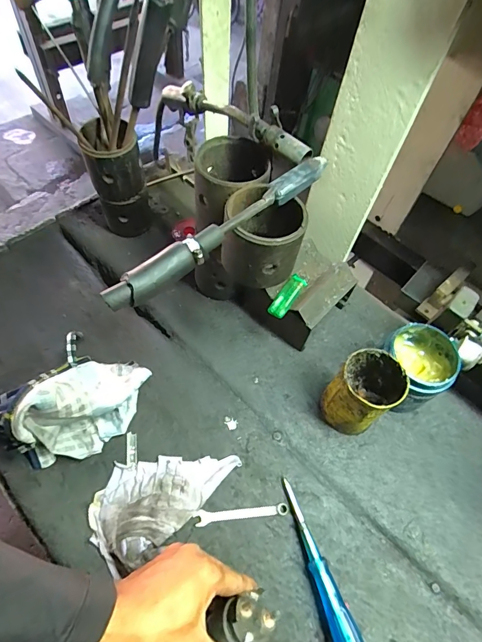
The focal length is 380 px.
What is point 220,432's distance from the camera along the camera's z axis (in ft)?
1.686

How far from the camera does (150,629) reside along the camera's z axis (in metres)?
0.314

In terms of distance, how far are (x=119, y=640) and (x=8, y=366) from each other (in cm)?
38.4

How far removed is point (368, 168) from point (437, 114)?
0.287 meters

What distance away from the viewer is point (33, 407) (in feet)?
1.281

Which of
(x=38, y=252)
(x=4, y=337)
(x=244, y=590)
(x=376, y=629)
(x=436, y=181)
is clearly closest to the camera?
(x=244, y=590)

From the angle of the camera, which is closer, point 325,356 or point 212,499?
point 212,499

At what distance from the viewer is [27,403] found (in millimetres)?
385

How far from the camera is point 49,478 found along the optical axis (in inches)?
18.71

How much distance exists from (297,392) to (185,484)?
196mm

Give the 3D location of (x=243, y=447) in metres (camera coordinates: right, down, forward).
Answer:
(0.003, 0.166, 0.503)

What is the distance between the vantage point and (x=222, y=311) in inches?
23.90

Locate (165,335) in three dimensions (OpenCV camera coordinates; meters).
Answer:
(-0.117, 0.022, 0.594)

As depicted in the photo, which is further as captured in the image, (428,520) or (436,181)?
(436,181)

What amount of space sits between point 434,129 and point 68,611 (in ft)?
3.221

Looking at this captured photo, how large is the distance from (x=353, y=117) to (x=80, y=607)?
0.708 meters

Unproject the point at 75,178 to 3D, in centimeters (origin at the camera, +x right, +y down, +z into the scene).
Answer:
(-102.3, -88.1, 236.3)

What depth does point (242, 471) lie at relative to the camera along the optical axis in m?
0.488

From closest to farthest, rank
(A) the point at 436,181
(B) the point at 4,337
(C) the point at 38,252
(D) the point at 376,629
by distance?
(D) the point at 376,629 → (B) the point at 4,337 → (C) the point at 38,252 → (A) the point at 436,181

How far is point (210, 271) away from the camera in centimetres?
57.3

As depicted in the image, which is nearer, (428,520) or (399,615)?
(399,615)

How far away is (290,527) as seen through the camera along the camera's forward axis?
458 millimetres

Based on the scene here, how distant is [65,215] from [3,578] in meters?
0.555
